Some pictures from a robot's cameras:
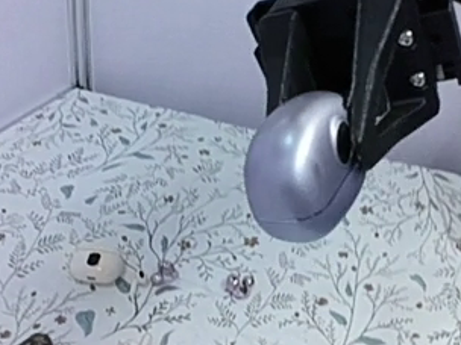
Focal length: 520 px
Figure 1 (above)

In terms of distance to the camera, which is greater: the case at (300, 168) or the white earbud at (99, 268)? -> the white earbud
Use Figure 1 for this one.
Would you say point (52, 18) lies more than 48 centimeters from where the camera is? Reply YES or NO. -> YES
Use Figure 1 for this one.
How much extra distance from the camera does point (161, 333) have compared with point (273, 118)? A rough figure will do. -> 30 centimeters
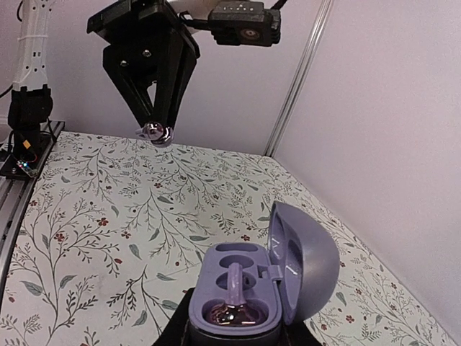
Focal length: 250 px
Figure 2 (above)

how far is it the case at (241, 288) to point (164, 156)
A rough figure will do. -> 58 centimeters
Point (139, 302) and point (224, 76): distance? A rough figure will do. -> 67 centimeters
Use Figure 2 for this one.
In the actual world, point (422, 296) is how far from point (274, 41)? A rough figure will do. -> 60 centimeters
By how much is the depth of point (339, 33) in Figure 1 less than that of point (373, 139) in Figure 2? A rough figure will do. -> 35 centimeters
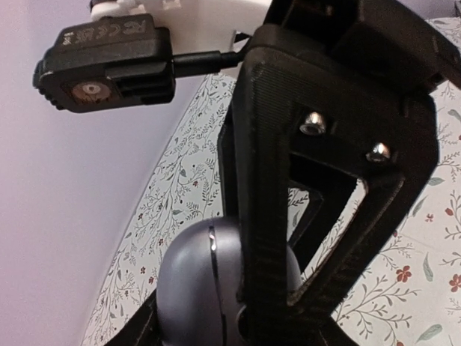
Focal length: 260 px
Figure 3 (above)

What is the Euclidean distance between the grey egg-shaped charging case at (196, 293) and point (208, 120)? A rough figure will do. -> 57 centimeters
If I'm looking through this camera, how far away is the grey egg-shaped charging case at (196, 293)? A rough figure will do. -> 7 centimeters
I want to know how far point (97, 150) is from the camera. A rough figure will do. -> 56 centimeters
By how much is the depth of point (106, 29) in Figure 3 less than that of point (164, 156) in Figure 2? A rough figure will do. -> 55 centimeters
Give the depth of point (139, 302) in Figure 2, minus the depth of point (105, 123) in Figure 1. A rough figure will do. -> -56 centimeters
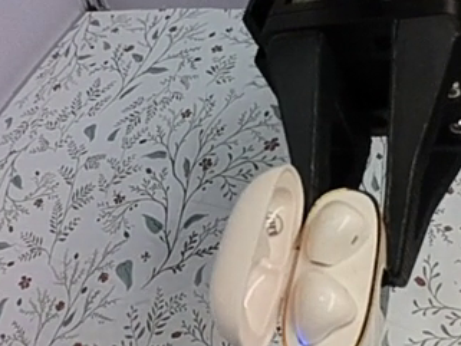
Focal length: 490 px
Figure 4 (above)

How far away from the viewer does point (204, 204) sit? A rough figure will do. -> 51 centimeters
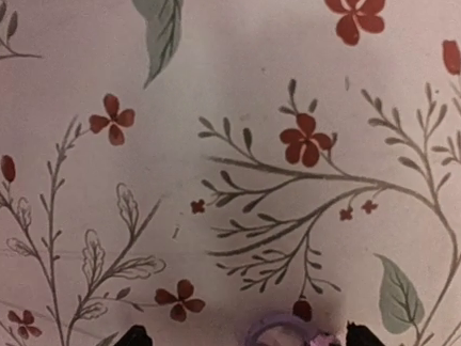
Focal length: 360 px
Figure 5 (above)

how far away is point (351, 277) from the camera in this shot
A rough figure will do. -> 10 centimeters
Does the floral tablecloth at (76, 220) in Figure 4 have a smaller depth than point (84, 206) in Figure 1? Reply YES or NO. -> YES
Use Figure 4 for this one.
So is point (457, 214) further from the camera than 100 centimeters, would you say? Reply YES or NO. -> NO
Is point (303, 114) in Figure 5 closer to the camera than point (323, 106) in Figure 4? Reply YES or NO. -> YES
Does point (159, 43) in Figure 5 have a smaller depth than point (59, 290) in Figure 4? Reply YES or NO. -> YES
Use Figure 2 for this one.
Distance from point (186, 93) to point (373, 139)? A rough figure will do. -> 55 centimeters
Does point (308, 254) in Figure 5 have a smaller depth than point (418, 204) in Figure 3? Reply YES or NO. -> YES
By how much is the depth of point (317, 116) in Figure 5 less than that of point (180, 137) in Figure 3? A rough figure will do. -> 57 centimeters
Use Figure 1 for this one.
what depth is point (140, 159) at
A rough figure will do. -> 73 centimeters
